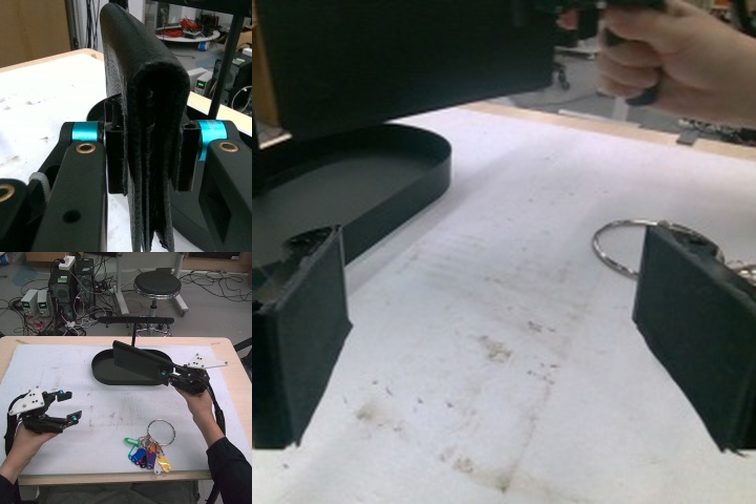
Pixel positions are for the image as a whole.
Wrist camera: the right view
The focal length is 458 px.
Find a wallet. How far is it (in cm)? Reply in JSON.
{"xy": [408, 55], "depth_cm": 27.9}
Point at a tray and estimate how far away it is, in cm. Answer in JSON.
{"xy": [268, 200], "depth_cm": 38.8}
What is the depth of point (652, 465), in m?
0.192
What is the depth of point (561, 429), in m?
0.206
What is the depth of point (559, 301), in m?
0.284
